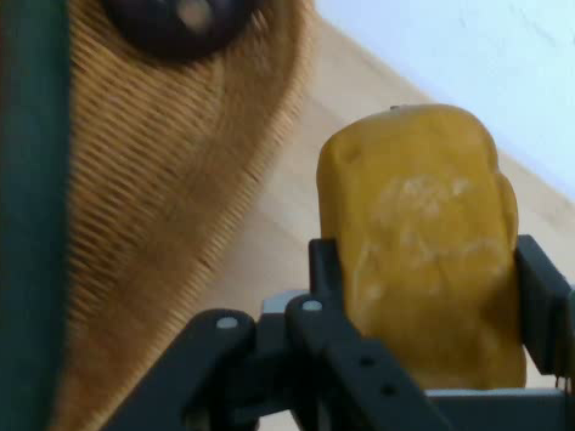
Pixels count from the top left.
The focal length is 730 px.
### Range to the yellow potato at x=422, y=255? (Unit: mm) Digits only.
174

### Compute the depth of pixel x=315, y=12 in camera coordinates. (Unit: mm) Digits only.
353

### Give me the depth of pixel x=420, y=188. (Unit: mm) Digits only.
179

